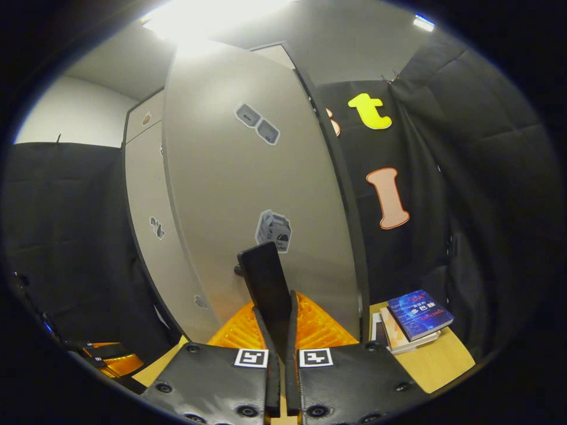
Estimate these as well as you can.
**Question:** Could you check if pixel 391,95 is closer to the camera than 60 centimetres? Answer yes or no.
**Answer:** No.

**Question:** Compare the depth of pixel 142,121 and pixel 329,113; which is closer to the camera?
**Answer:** Pixel 142,121.

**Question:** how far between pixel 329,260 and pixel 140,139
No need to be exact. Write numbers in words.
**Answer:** Fifty-six centimetres.

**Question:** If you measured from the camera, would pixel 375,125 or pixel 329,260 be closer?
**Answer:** Pixel 329,260.

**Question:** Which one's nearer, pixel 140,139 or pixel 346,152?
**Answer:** Pixel 140,139.

